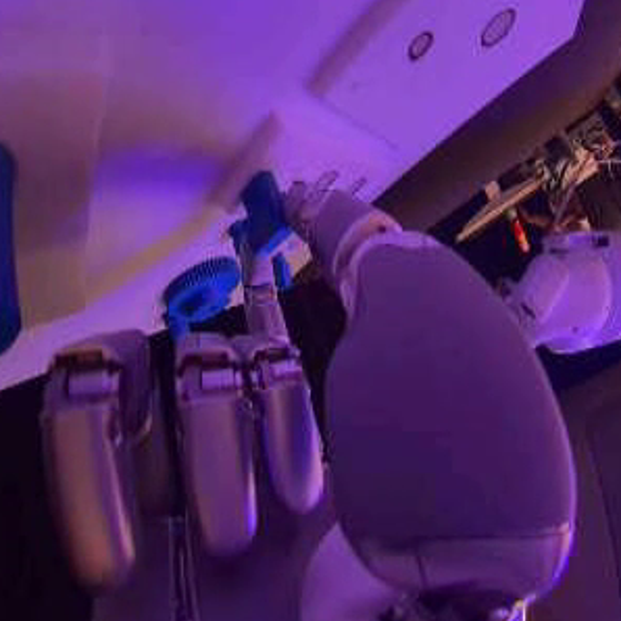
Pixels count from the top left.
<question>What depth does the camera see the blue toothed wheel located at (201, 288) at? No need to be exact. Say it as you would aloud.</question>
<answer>nineteen centimetres</answer>
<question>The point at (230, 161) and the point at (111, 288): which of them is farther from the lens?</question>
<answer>the point at (111, 288)</answer>
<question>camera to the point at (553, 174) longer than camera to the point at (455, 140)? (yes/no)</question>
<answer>yes</answer>
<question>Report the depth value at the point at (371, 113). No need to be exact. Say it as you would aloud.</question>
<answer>twelve centimetres</answer>
